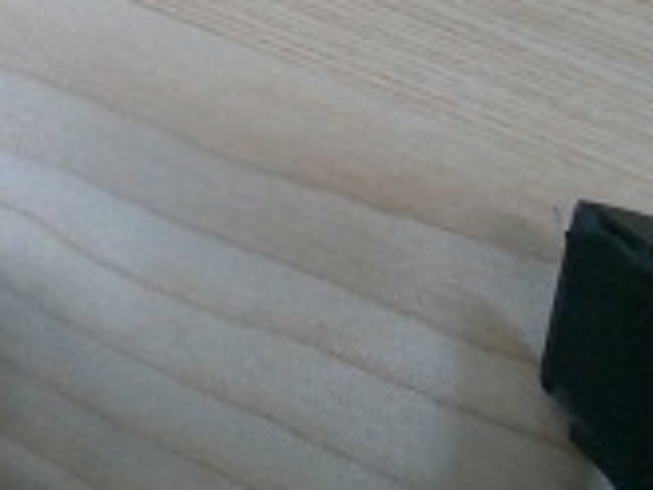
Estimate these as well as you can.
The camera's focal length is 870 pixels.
Depth of pixel [85, 209] from the viewer? (in m) -> 0.110
what depth is pixel [495, 73] at
(in m) -> 0.131
How far is pixel [352, 252] from me, looking through this camera? (in m) -> 0.114
Tell me whether pixel [647, 133] is closer to the camera than pixel [97, 392]. Write 1 for yes and 0 for no. -> 0
From where the camera sits, does pixel [483, 53] lie nearer than pixel [77, 420]? Write 1 for yes and 0 for no. -> 0
Estimate the true distance between pixel [483, 53] and pixel [97, 392]. (in m) -> 0.075
